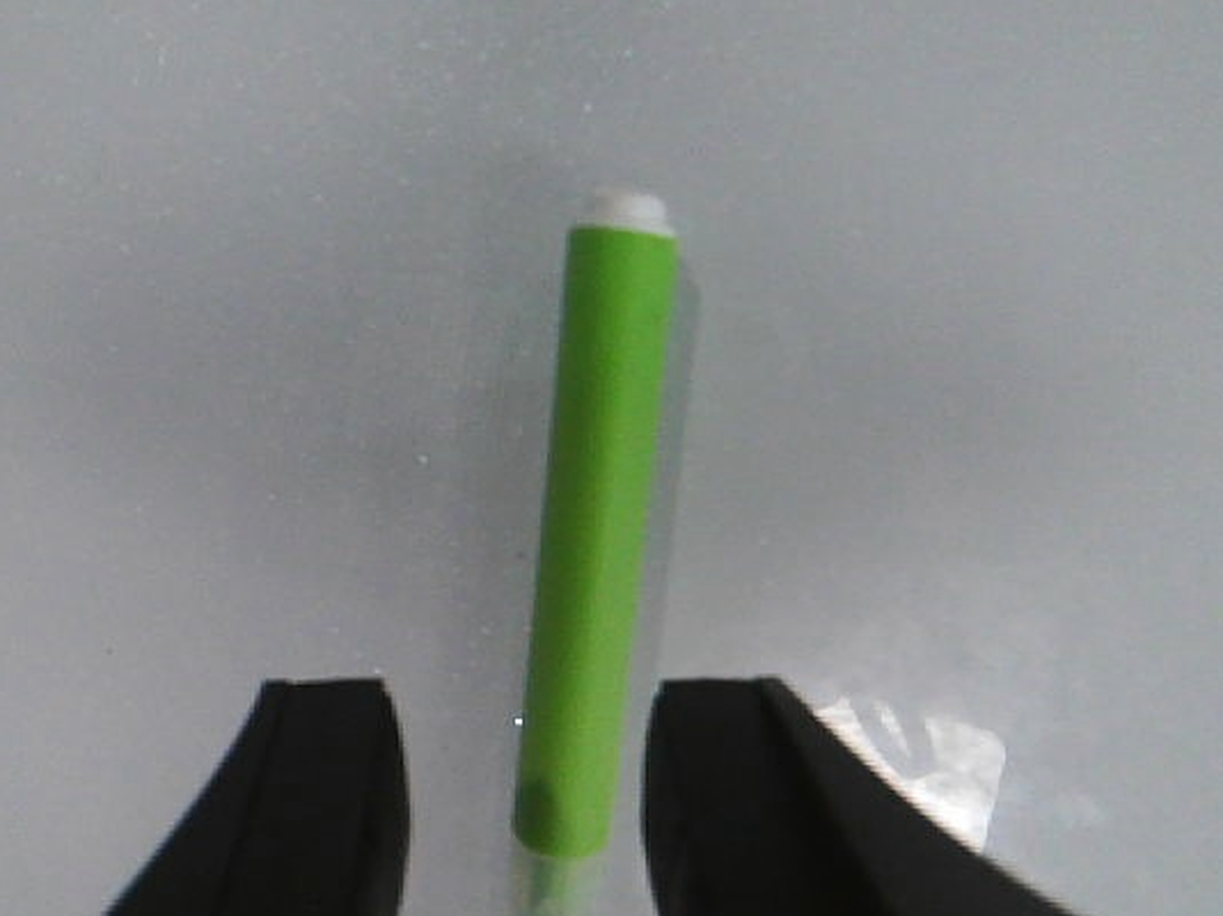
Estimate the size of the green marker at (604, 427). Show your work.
Actual size ≈ 10.1 cm
Edges: (562, 858), (628, 193)
Size in the image = √((628 - 562)² + (858 - 193)²) = 668 px
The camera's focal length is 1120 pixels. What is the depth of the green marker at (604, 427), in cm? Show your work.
Distance = focal length · actual size / size in the image = 1120 · 10.1 / 668 = 16.9 cm
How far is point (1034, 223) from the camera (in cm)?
16.3
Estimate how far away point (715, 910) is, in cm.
8.1
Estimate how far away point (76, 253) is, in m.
0.19
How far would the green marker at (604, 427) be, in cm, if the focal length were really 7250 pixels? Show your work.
Distance = focal length · actual size / size in the image = 7250 · 10.1 / 668 = 109.6 cm
